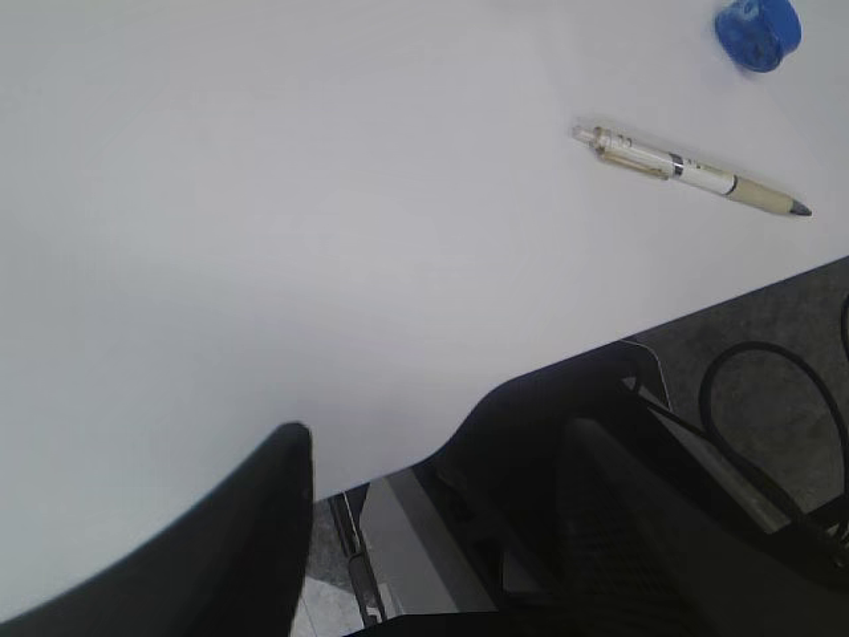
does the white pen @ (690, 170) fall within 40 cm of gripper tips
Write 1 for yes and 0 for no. 1
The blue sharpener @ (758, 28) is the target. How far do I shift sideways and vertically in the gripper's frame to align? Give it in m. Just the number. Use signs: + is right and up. [0.169, 0.080]
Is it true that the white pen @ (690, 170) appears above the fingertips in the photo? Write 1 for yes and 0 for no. 1
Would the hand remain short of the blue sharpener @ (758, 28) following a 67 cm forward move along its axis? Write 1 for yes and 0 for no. 0
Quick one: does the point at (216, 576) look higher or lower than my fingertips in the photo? lower
